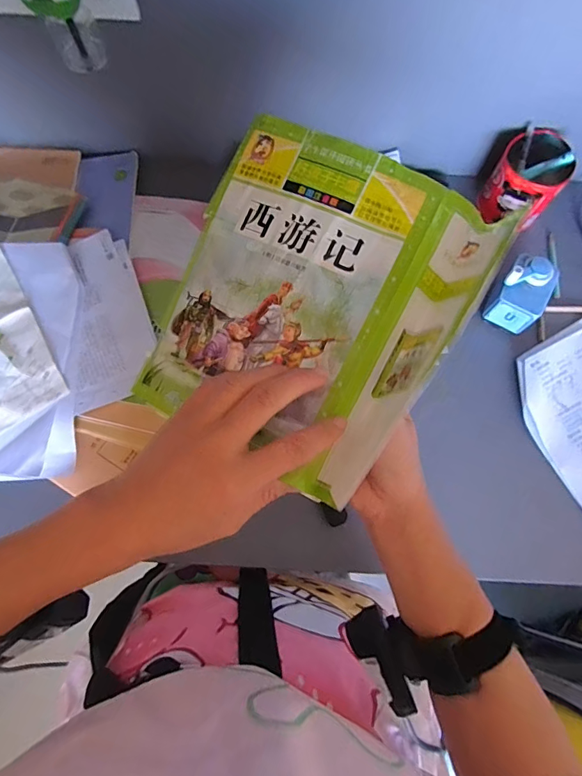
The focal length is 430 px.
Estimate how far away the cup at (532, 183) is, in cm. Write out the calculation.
Opposite edges: (562, 135), (485, 222)
Physical size ≈ 16.2 cm
Size in pixels = √((562 − 485)² + (222 − 135)²) = 116 px
Depth = focal length × physical size ÷ size in pixels = 430 × 16.2 ÷ 116 = 60.1 cm
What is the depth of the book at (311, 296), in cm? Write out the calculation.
Opposite edges: (447, 188), (289, 485)
Physical size ≈ 24.4 cm
Size in pixels = √((447 − 289)² + (485 − 188)²) = 336 px
Depth = focal length × physical size ÷ size in pixels = 430 × 24.4 ÷ 336 = 31.2 cm
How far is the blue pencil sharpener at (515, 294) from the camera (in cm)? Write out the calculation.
Opposite edges: (542, 256), (503, 330)
Physical size ≈ 10.8 cm
Size in pixels = √((542 − 503)² + (330 − 256)²) = 84 px
Depth = focal length × physical size ÷ size in pixels = 430 × 10.8 ÷ 84 = 55.3 cm
